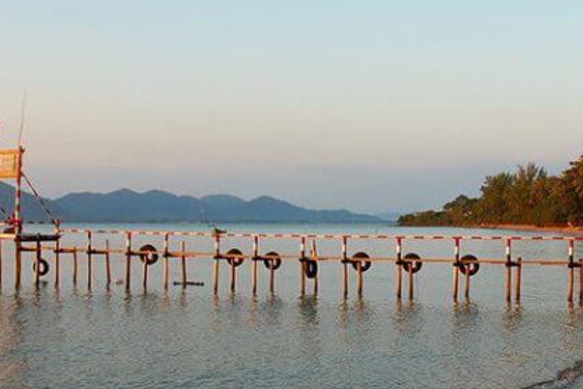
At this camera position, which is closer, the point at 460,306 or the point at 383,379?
the point at 383,379

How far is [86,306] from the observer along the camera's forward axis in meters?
31.9

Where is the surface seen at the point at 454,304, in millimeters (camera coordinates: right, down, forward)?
(7072, 4734, 31650)

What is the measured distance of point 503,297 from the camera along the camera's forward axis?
34.7 metres

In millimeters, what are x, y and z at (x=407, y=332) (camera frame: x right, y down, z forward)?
(3807, 4519, 24109)

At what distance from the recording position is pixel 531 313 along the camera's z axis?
28.0 meters

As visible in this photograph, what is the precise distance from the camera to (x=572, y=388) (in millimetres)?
15204

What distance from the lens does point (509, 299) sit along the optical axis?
30889 mm

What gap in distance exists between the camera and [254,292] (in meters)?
35.9

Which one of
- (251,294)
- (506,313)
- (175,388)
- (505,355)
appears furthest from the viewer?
(251,294)

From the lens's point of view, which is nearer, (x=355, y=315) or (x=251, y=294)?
(x=355, y=315)

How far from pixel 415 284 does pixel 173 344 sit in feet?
73.8

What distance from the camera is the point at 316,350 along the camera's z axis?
69.0 ft

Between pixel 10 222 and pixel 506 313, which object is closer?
pixel 506 313

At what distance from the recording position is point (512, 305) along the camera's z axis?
3093 cm

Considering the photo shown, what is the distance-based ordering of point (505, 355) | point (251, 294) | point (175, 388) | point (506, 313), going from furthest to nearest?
1. point (251, 294)
2. point (506, 313)
3. point (505, 355)
4. point (175, 388)

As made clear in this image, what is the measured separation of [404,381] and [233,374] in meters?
4.10

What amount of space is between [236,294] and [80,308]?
8182mm

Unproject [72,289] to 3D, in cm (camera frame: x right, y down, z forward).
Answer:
(-1152, 501, 3911)

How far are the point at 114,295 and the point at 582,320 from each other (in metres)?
21.8

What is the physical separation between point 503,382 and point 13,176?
91.6ft

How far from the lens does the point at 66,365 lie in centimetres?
1907

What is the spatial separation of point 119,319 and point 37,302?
7.50 m
